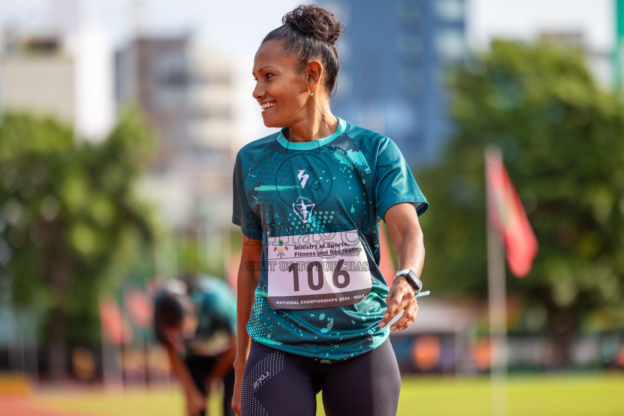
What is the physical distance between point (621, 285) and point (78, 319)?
23498 millimetres

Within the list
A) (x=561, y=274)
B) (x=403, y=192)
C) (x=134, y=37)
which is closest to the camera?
(x=403, y=192)

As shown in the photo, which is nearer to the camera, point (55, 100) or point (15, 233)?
point (15, 233)

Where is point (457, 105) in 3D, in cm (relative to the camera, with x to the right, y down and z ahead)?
(561, -396, 3209)

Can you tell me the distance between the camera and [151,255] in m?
38.0

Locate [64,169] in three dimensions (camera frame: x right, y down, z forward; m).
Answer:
(-10.51, -1.64, 35.33)

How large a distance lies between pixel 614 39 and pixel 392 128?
137 feet

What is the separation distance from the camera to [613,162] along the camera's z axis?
29.5m

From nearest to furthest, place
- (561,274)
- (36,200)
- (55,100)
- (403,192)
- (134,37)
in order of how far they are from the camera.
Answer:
(403,192)
(561,274)
(36,200)
(55,100)
(134,37)

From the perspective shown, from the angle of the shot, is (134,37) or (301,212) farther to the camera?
(134,37)

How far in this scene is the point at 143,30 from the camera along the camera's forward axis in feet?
246

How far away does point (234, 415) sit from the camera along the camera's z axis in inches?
242

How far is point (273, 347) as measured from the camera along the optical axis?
2.65 metres

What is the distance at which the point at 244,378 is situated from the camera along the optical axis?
2.71 metres

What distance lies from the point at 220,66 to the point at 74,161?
143 ft

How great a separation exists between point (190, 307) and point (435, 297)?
31.8 metres

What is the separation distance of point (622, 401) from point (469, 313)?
1915 centimetres

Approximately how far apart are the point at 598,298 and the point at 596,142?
5751mm

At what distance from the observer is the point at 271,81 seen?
2698 mm

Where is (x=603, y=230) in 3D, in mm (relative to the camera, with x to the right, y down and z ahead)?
(10462, 802, 29797)

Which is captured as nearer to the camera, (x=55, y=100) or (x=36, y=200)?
(x=36, y=200)

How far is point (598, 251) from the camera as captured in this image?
30.4 metres

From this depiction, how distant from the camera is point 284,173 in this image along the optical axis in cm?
269
